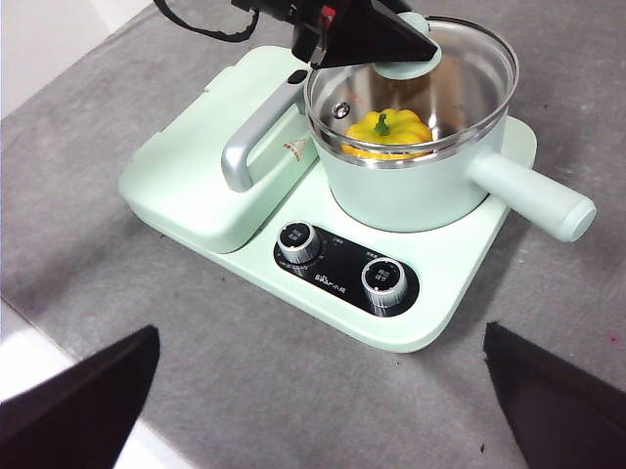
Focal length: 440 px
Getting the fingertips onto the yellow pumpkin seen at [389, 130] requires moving 5.8 centimetres right, 1.8 centimetres up and 27.6 centimetres forward.
